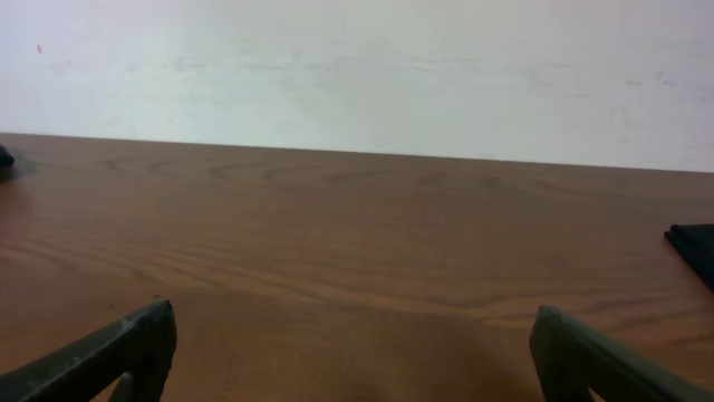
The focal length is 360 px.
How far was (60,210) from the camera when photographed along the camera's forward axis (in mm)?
468

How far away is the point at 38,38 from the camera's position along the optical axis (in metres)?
0.636

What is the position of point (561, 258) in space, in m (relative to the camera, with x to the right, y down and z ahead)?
(0.218, 0.062, 0.377)

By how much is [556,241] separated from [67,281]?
20.09 inches

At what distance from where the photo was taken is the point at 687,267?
0.363 meters

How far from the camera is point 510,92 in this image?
0.517 meters

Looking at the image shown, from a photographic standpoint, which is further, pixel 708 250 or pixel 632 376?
pixel 708 250

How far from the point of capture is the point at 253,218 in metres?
0.448

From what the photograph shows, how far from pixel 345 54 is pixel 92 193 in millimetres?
414

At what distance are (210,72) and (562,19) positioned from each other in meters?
0.526

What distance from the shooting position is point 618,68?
0.474 m

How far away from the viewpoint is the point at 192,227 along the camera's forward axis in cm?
43.3

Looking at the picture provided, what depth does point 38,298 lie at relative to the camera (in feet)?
1.093

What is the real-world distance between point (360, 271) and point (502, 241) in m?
0.166

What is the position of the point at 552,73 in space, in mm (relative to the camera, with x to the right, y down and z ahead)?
(273, -173, 493)

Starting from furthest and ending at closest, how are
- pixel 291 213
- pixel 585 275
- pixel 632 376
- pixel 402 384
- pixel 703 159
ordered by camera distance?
pixel 703 159, pixel 291 213, pixel 585 275, pixel 402 384, pixel 632 376

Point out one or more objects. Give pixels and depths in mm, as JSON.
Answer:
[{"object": "pale wall", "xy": [357, 67], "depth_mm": 546}, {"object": "clothes", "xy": [697, 248], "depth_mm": 364}]

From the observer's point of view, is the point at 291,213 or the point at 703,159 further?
the point at 703,159
